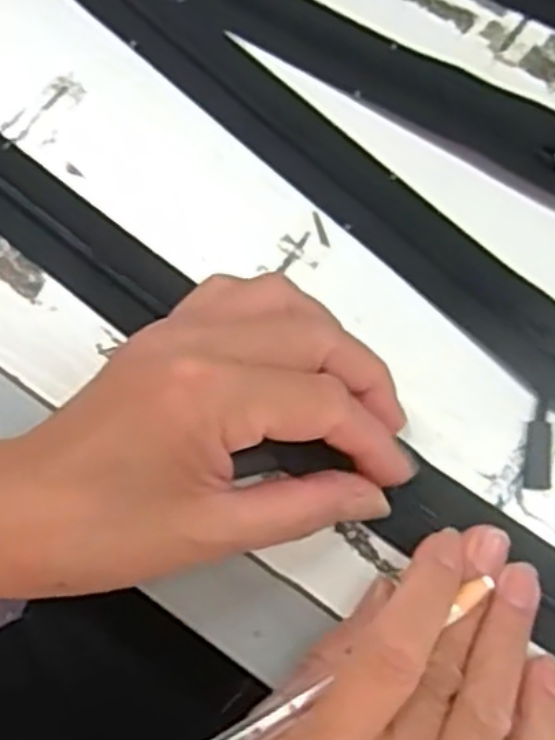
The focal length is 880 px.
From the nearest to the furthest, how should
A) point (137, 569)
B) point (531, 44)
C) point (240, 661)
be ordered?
point (137, 569) → point (240, 661) → point (531, 44)

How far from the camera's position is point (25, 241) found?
337 mm

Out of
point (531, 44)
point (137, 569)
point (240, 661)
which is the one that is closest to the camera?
point (137, 569)

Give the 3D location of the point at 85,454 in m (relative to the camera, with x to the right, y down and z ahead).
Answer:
(-0.055, 0.024, 0.261)

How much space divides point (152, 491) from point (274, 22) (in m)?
0.204

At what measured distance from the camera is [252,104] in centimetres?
34.8

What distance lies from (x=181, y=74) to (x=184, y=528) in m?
0.185

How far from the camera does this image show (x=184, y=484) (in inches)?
10.30

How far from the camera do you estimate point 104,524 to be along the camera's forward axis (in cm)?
25.9

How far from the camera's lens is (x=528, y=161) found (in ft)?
1.080

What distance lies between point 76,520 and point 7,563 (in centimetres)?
2.7

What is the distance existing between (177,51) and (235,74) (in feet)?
0.084

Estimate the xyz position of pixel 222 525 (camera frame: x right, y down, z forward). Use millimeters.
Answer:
(-16, 47, 272)

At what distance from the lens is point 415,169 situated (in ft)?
1.104

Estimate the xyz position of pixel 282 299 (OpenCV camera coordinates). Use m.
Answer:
(0.002, -0.023, 0.290)

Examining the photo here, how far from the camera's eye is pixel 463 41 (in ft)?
1.147

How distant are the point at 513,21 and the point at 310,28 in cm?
8.2

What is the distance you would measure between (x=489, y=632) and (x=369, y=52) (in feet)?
0.737

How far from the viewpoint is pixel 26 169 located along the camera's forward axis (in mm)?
344

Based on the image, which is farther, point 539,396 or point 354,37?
point 354,37

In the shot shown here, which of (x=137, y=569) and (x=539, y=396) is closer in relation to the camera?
(x=137, y=569)

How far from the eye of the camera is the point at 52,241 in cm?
33.5

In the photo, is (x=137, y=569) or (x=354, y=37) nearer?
(x=137, y=569)
